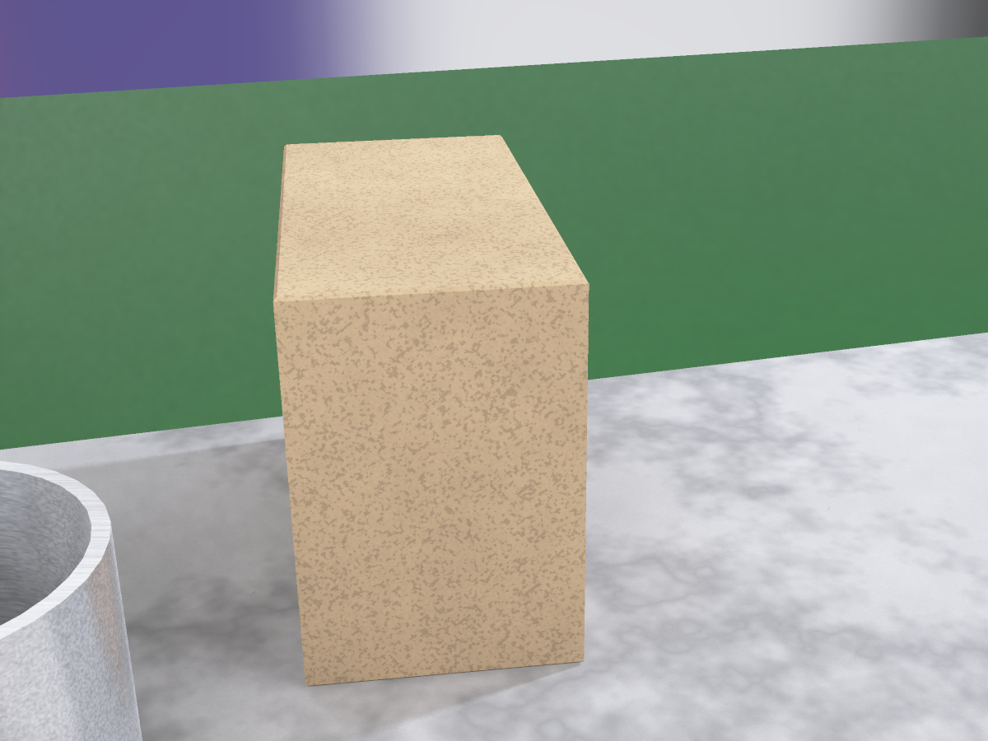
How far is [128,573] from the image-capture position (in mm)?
347

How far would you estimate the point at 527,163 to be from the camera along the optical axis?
11.115 ft

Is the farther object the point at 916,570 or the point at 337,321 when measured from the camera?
the point at 916,570

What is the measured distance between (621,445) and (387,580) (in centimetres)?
13.7

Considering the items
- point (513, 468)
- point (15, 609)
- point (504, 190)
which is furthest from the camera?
point (504, 190)

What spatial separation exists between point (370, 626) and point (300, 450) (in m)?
0.046

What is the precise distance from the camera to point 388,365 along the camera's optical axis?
0.273 m

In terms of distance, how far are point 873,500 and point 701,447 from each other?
0.184 feet

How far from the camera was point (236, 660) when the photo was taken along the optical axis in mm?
311

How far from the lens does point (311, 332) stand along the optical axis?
268 mm

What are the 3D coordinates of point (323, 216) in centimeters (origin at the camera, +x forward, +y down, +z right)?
(31.7, -3.7, -4.0)

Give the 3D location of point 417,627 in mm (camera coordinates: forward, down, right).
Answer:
(298, 57, -17)

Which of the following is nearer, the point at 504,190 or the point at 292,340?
the point at 292,340

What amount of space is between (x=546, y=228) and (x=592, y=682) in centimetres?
10.3

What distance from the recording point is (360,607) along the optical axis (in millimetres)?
294

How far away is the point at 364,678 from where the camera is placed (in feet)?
0.989

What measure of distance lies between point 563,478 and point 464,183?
0.303 feet

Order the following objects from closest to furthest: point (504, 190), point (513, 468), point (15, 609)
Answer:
point (15, 609)
point (513, 468)
point (504, 190)

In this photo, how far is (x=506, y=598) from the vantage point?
29.8cm

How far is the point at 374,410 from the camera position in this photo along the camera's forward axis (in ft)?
0.906

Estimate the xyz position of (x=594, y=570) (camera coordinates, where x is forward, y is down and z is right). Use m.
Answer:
(0.345, 0.052, 0.026)

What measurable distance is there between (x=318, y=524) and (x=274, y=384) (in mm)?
1850

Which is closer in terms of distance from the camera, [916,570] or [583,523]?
[583,523]
